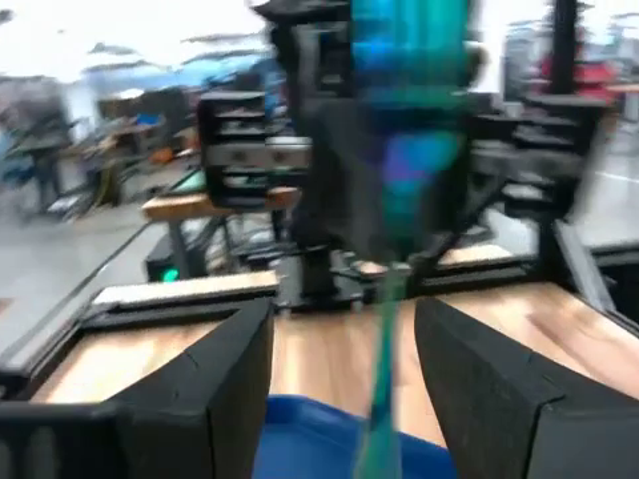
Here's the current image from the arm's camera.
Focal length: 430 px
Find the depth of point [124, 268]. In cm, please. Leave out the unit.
323.0

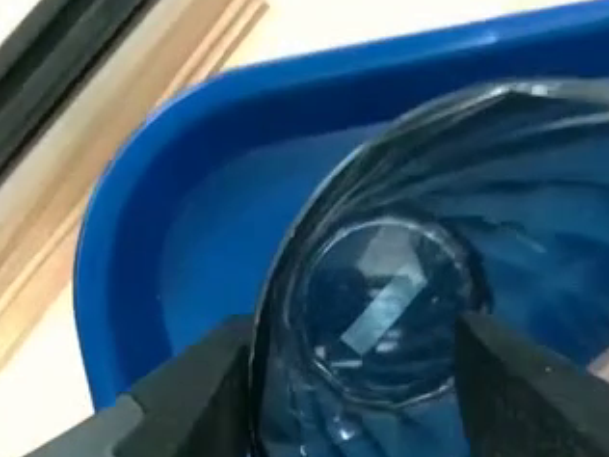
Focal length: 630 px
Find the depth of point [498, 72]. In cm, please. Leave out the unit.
18.5

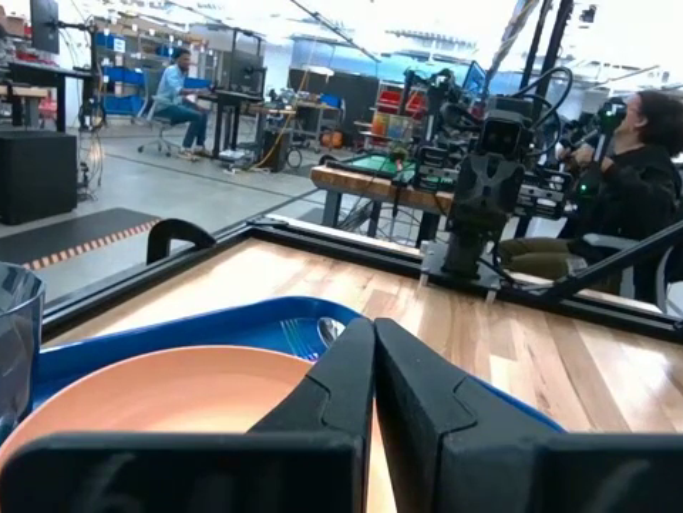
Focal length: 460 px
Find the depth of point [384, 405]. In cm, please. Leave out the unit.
8.9

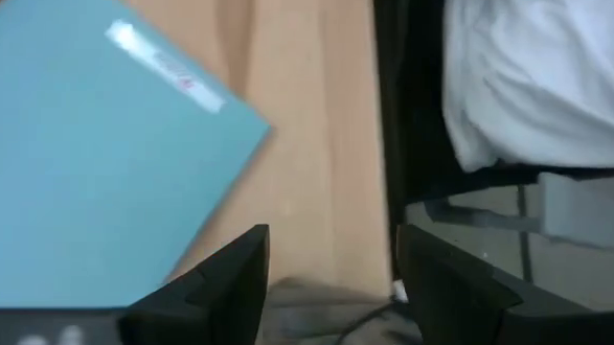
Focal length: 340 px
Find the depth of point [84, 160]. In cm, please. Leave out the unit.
19.0

